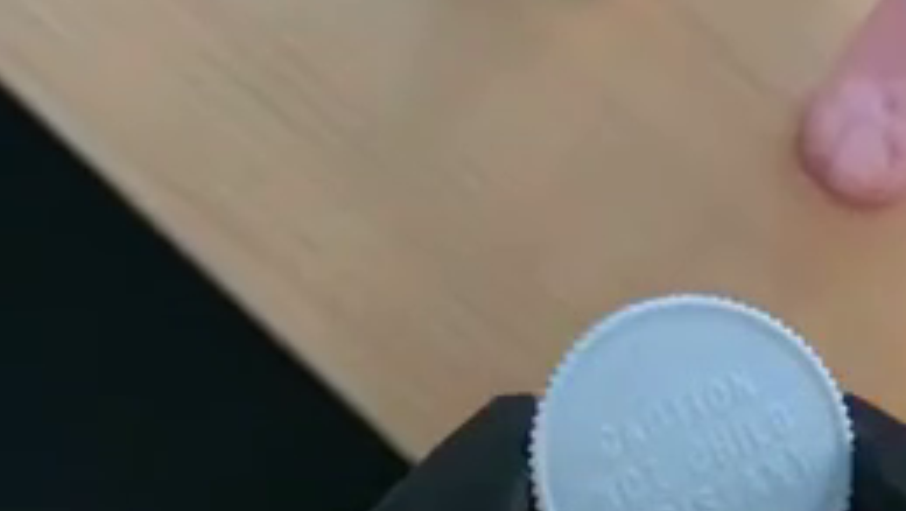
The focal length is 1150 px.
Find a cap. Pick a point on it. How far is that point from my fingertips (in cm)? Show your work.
Where the fingertips would meet: pixel (705, 466), depth ≈ 10.9 cm
Cap: pixel (690, 432), depth ≈ 9.2 cm
Ahead = object depth − fingertip depth = 9.2 − 10.9 = -1.7 cm
Right of the fingertips ≈ -0.3 cm
Down from the fingertips ≈ -0.6 cm
Straight-line distance = √(ahead² + right² + down²) = √((-1.7)² + (-0.3)² + (-0.6)²) = 1.8 cm
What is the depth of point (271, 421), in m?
0.212
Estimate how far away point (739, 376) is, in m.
0.094
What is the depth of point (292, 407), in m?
0.213
